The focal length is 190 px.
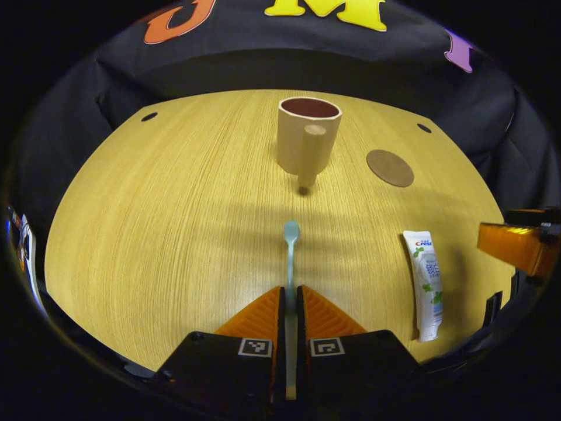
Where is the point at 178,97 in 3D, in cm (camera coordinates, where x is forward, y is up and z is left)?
(43.3, 41.5, 33.8)

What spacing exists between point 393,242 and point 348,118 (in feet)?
1.024

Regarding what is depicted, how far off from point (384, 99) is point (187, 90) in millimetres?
616

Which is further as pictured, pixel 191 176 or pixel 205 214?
pixel 191 176

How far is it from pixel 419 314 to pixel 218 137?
409 millimetres

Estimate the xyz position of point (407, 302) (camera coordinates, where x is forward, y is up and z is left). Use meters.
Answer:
(0.145, -0.113, -0.137)

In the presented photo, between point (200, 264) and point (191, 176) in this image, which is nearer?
point (200, 264)

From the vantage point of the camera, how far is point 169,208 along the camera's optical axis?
0.211m

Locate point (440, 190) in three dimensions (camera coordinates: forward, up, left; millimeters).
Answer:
(235, 43, -278)

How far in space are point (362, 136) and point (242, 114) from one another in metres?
0.248

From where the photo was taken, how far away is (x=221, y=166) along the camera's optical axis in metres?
0.252

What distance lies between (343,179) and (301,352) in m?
0.227

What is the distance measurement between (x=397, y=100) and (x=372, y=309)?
63.8 centimetres

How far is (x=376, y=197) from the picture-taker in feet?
0.730

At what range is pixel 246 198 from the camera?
0.725ft

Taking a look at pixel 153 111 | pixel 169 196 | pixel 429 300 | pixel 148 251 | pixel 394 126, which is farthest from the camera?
pixel 153 111

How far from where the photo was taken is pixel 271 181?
236 mm

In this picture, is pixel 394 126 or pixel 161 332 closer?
pixel 161 332

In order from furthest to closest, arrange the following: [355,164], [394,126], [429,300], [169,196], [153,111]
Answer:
[153,111]
[394,126]
[355,164]
[169,196]
[429,300]

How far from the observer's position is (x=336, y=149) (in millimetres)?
273

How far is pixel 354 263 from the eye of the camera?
17.5 centimetres

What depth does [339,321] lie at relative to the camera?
0.086 metres

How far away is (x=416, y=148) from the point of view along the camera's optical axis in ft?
0.974
